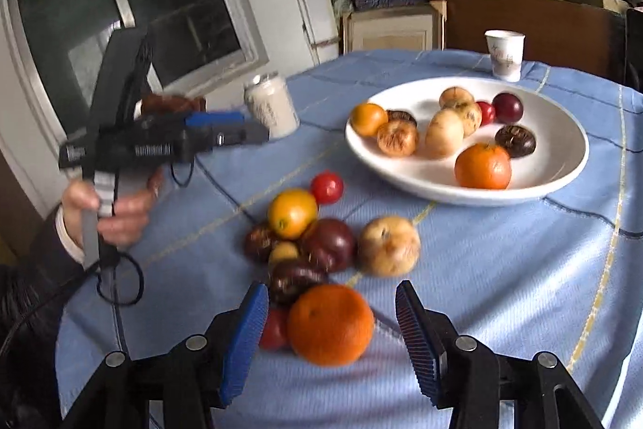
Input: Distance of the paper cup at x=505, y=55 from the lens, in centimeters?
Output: It's 37.6 centimeters away.
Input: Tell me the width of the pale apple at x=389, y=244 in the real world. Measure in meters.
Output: Something like 0.041 meters.
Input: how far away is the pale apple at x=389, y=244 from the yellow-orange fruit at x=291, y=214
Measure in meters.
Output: Close to 0.071 meters.
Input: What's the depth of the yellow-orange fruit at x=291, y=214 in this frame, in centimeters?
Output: It's 20.2 centimeters away.
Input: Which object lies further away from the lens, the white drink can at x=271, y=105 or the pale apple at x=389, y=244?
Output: That would be the white drink can.
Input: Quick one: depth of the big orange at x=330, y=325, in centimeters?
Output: Maybe 13.6 centimeters.
